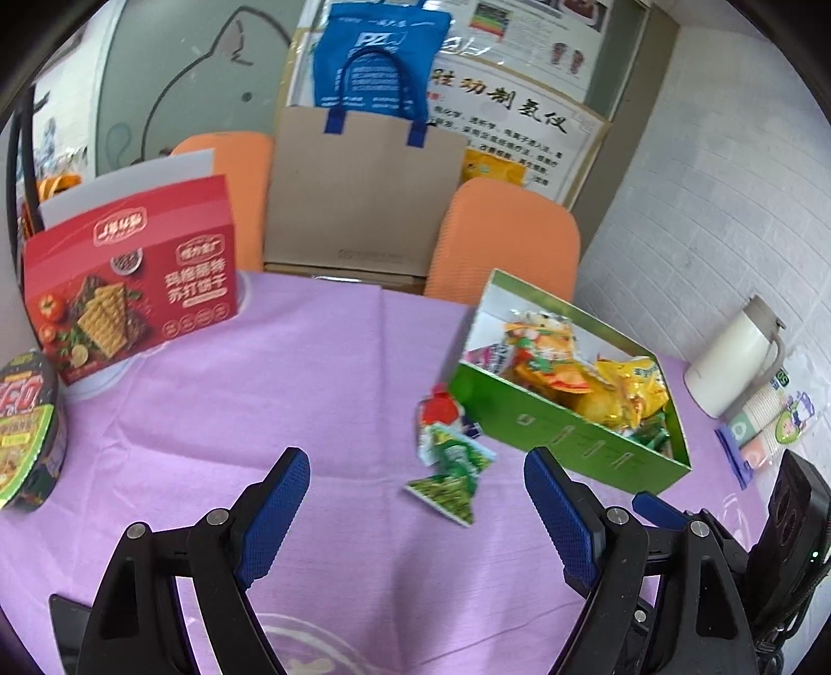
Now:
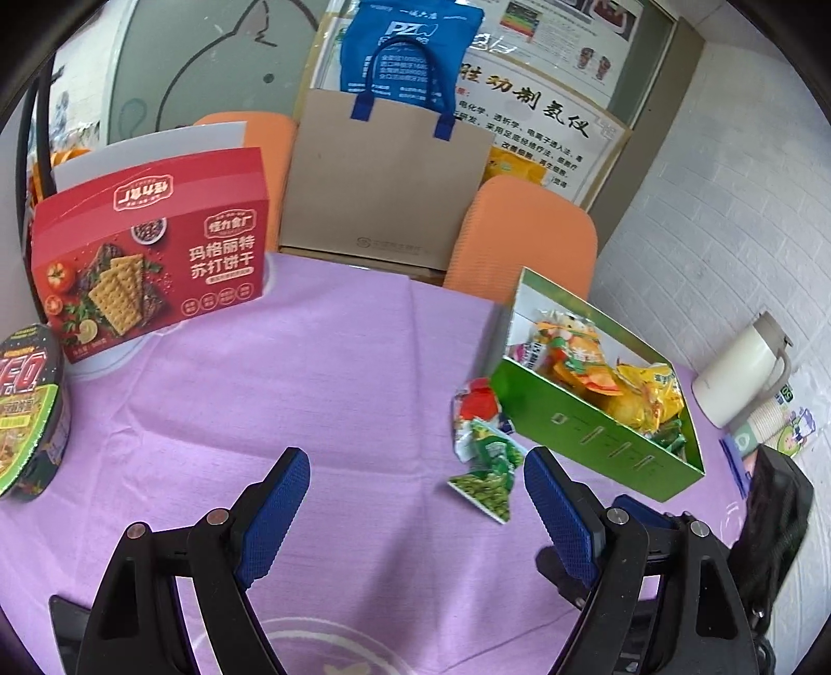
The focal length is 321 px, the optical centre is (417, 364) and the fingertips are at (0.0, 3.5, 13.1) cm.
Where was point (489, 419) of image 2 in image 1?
[449, 423]
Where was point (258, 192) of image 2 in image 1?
[224, 218]
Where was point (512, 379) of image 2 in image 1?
[476, 382]
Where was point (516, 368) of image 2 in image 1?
[474, 372]
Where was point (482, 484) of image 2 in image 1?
[440, 487]
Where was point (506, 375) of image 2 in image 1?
[469, 378]
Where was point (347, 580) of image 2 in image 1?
[312, 580]
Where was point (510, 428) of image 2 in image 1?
[477, 431]
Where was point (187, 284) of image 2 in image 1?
[166, 308]
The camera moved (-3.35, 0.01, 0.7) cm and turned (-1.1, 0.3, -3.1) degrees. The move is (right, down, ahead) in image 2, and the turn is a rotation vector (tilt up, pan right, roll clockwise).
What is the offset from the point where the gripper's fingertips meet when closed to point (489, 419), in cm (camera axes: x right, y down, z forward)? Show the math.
Match in image 1: (449, 423)
Lens distortion: small
With the camera's turn undone = (449, 423) rotated by (1.1, -0.3, 3.1) degrees = (444, 418)
Shift in x = 444 − 489 = -45 px
Pixels from centre = 444 − 417 = 27 px
Depth = (focal length × move right − pixels from centre × move ahead) / shift = (321 × (-3.35) − 27 × 0.7) / (-45) = (-1075.35 − 18.9) / (-45) = -1094.25 / (-45) = 24.3 cm
Right of the camera ≈ 5.6 cm
Down from the camera ≈ 4.3 cm
From the fingertips = (right, down, depth) − fingertips = (5.6, 4.3, 24.3) − (0.0, 3.5, 13.1) = (5.6, 0.8, 11.2) cm
Between the fingers? no
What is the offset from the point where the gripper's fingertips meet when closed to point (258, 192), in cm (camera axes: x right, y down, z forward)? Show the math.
Match in image 1: (224, 218)
Lens distortion: too large to triangulate
Estimated depth ≈ 22.3 cm
Right of the camera ≈ -13.8 cm
Down from the camera ≈ -14.9 cm
From the fingertips = (right, down, depth) − fingertips = (-13.8, -14.9, 22.3) − (0.0, 3.5, 13.1) = (-13.8, -18.4, 9.2) cm
Between the fingers? no
